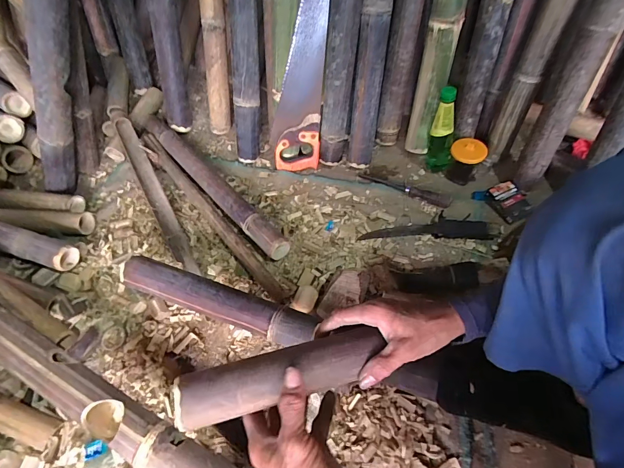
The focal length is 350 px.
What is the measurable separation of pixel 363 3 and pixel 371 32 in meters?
0.05

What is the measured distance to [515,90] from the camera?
2.534 feet

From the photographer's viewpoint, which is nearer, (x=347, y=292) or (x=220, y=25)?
(x=347, y=292)

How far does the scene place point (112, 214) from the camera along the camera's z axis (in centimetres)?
90.2

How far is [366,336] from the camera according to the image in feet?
1.38

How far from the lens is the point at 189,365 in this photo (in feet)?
2.21

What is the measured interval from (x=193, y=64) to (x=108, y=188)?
21.06 inches

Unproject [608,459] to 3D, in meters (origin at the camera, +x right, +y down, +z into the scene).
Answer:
(0.278, 0.212, 0.333)

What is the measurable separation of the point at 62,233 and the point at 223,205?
0.39 meters

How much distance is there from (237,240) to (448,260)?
458mm

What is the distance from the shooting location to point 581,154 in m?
0.85

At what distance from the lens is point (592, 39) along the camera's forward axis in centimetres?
63.1

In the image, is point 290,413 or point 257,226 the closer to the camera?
point 290,413

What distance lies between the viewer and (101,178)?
0.99 metres

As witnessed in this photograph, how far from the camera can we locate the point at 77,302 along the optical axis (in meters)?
0.76

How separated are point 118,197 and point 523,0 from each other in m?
1.02

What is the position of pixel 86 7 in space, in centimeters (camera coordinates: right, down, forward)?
(-67.8, -68.0, 106.5)

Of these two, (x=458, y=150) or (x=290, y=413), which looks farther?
(x=458, y=150)

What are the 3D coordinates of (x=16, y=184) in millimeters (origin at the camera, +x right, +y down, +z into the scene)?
(-847, -142, 1018)

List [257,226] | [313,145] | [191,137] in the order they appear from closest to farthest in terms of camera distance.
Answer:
[257,226] → [313,145] → [191,137]

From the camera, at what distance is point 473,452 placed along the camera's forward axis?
0.56 meters

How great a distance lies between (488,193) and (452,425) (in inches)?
19.68

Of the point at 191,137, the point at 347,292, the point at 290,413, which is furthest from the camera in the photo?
the point at 191,137
